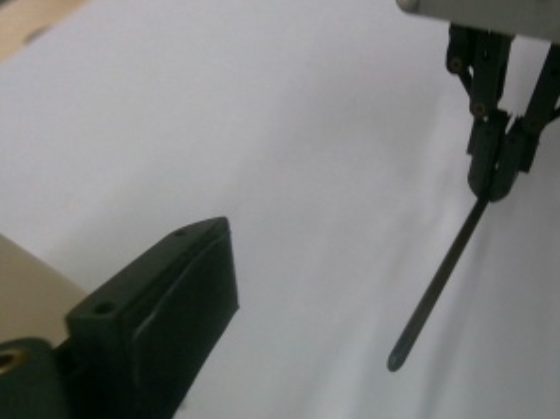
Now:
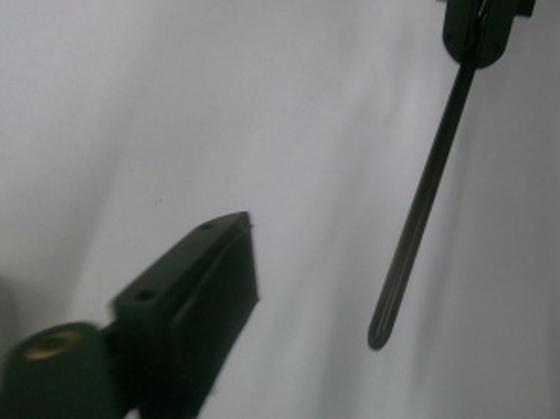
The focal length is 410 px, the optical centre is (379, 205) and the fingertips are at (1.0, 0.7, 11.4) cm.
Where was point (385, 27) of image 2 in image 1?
[432, 164]
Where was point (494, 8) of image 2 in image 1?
[503, 164]
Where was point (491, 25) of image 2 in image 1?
[501, 174]
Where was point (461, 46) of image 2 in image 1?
[479, 185]
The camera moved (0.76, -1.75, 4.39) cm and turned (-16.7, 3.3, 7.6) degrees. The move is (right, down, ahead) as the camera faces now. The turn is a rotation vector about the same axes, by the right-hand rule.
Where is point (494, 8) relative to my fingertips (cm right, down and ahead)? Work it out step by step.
In image 1: (503, 164)
Lens distortion: small, but the point shifts too little to triangulate reliably
Depth by eye ~ 12.5 cm
Right of the camera = (x - centre x) * depth / focal length = (494 - 379) * 12.5 / 410 = 3.5 cm
Down from the camera = (y - centre y) * depth / focal length = (8 - 205) * 12.5 / 410 = -6.0 cm
Offset = (right, down, depth) - fingertips = (3.5, -6.0, 12.5) - (1.0, 0.7, 11.4) = (2.5, -6.7, 1.1) cm
Between the fingers? no
